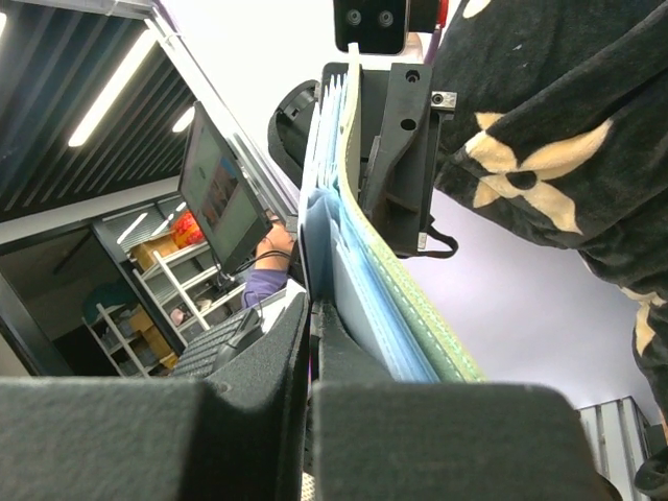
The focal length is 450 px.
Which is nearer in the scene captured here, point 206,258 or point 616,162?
point 616,162

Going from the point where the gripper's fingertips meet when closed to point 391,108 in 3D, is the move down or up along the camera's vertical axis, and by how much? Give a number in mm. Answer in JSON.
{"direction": "up", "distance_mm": 89}

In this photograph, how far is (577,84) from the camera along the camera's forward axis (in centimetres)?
35.1

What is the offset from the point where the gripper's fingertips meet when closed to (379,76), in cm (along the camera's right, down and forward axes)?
(3.1, -11.3, 9.5)

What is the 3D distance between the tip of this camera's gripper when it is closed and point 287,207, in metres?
0.613

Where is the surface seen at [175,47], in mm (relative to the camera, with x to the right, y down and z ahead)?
(-264, -339, 743)

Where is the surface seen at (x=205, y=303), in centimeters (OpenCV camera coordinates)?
(-128.9, 52.7, 449.3)

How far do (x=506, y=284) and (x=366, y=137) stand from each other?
486 millimetres

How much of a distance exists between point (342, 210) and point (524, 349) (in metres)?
0.632

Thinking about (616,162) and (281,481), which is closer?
(281,481)

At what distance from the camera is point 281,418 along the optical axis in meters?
0.067

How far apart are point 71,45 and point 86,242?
2.406 m

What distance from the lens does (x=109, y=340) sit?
4.472 metres

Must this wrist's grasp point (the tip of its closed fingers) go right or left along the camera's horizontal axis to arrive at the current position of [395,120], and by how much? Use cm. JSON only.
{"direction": "right", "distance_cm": 3.6}

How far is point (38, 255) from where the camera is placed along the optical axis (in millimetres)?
4250

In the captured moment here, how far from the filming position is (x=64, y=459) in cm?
3.1

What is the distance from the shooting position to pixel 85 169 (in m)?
3.991

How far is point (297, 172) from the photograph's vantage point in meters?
0.366

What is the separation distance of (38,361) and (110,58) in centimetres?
255.2

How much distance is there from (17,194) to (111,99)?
125.5 centimetres

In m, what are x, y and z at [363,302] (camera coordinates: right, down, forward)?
(0.007, 0.013, 0.113)

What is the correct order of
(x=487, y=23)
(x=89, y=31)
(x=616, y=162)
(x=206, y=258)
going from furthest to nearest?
(x=206, y=258)
(x=89, y=31)
(x=487, y=23)
(x=616, y=162)

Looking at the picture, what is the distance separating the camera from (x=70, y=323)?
4.368m

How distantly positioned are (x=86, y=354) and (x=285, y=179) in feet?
14.545

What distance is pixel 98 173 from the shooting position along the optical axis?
4.189 m

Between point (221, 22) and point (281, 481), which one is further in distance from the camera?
point (221, 22)

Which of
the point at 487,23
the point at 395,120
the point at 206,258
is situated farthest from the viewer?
the point at 206,258
